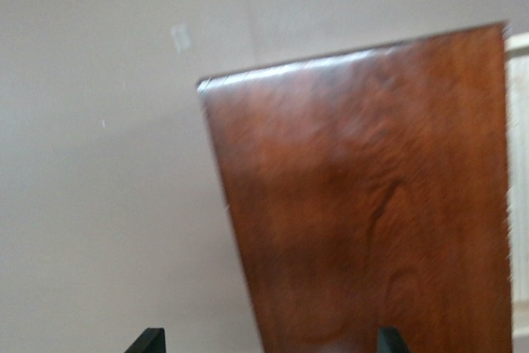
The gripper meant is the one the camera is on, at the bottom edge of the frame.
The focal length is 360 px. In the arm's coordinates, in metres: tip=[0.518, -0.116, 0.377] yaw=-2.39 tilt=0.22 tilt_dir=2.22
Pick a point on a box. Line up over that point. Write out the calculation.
Box: pixel (367, 210)
Where the gripper would land: (288, 215)
Offset right in the picture: about 0.072 m
Offset up in the picture: about 0.004 m
Picture right, in the arm's axes = (cos(yaw), sin(yaw)) = (cos(-2.39), sin(-2.39)) = (-0.731, -0.683)
Picture up, in the arm's axes = (-sin(yaw), cos(yaw)) = (0.683, -0.731)
Move = offset right * picture right + offset up * picture up = 0.072 * (-0.731, -0.683) + 0.004 * (0.683, -0.731) = (-0.050, -0.052) m
Target = tip + move = (0.518, -0.116) + (-0.050, -0.052) = (0.468, -0.168) m
Distance to move = sqrt((-0.050)^2 + (-0.052)^2) = 0.072 m
Lined up before the move (within 0.02 m)? 0.072 >= 0.02, so no
